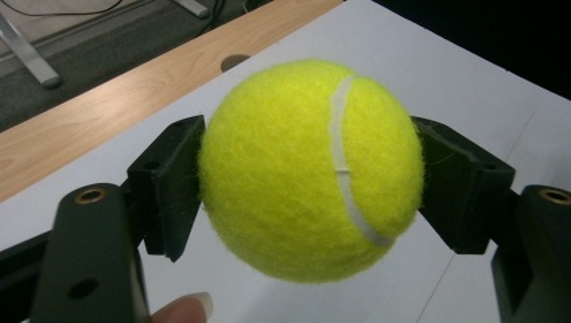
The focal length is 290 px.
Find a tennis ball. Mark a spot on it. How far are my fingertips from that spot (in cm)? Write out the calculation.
Where the fingertips would meet: pixel (298, 149), depth ≈ 10.8 cm
Tennis ball: pixel (310, 167), depth ≈ 7.4 cm
Ahead = object depth − fingertip depth = 7.4 − 10.8 = -3.4 cm
Right of the fingertips ≈ 0.2 cm
Down from the fingertips ≈ 0.6 cm
Straight-line distance = √(ahead² + right² + down²) = √((-3.4)² + 0.2² + 0.6²) = 3.5 cm
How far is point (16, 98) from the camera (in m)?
1.172
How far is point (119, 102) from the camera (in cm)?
33.7
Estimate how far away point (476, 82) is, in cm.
38.1
